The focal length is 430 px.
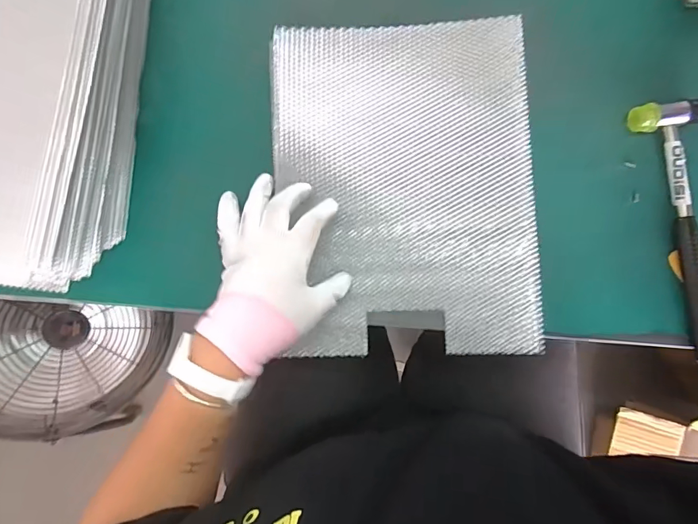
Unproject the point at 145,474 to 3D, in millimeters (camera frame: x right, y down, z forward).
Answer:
(-155, 162, 337)

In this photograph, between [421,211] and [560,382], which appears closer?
[421,211]

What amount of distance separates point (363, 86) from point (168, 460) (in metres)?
0.379

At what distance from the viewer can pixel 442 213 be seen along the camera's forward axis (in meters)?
0.427

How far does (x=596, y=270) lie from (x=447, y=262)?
0.154m

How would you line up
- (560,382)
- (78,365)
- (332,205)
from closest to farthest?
1. (332,205)
2. (560,382)
3. (78,365)

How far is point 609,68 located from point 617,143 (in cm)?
8.6

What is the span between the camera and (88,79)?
376 mm

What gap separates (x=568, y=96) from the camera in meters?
0.449

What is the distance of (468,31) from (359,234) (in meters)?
0.233

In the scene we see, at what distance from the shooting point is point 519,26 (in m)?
0.419

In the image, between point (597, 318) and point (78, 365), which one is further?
point (78, 365)

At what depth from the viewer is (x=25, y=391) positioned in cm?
86.1

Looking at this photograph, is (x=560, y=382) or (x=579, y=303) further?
(x=560, y=382)

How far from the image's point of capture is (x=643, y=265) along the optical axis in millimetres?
406

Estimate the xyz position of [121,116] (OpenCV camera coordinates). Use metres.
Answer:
(-0.224, -0.144, 0.431)

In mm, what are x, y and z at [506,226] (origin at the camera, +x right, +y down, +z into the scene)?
(152, -34, 410)

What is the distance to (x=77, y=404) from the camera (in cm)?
93.2

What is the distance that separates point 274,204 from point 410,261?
142 mm

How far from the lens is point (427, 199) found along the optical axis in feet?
1.412

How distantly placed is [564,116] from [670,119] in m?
0.094

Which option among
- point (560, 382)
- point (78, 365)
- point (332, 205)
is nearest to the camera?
point (332, 205)

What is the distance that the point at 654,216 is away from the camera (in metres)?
0.403
